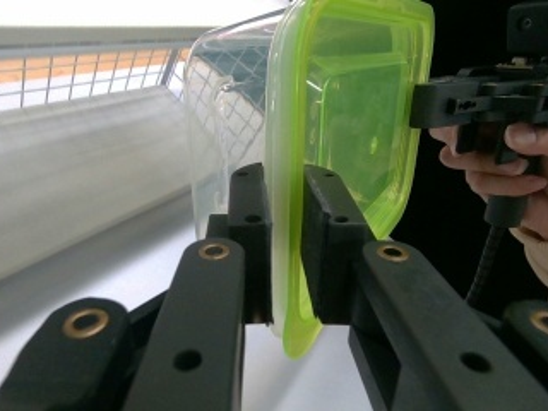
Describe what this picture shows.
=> Black gripper jaws are closed around the edge of a clear plastic container with a lime-green lid, above a white surface, while a hand holds another black device on the right.
How far away does pixel [470, 372] sit from the point where this was shot?
=> Approximately 4.9 centimeters.
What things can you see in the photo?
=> A clear container with a lime-green lid, black gripper jaws, a wire grid, and a hand on a black device
Which one's further back, pixel [279, 112] or the green lid at [348, 120]?
=> The farther one is the green lid at [348, 120].
Guess how far pixel [139, 237] is from the lens.
=> Looks like 35.7 centimeters.
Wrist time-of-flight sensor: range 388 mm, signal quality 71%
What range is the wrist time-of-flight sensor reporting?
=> 388 mm
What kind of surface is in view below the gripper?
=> A plain white surface
